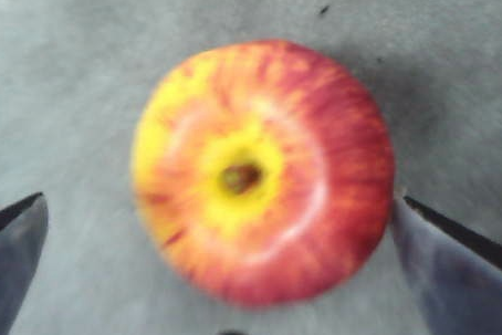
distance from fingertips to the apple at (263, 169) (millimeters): 22
